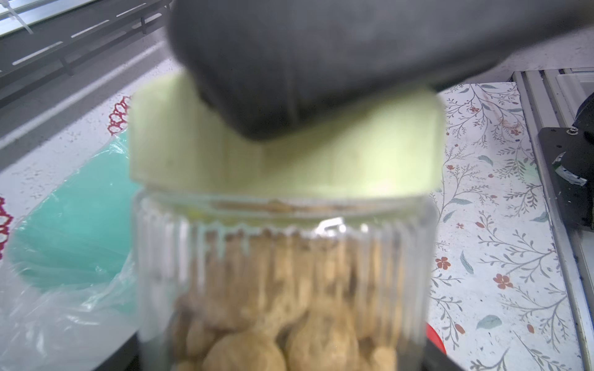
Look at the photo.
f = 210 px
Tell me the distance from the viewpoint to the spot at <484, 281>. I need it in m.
About 0.281 meters from the camera.
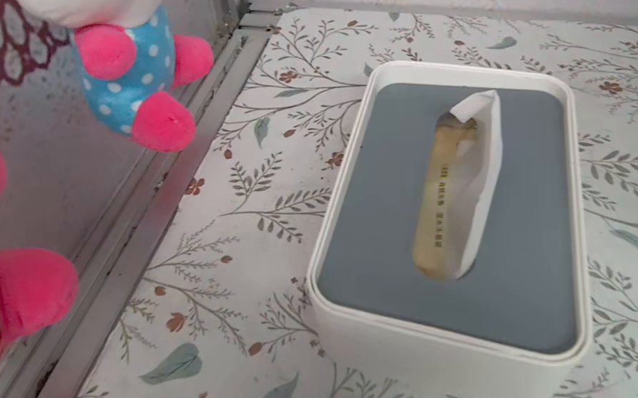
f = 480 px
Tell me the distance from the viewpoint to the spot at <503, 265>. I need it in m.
About 0.214 meters from the camera.
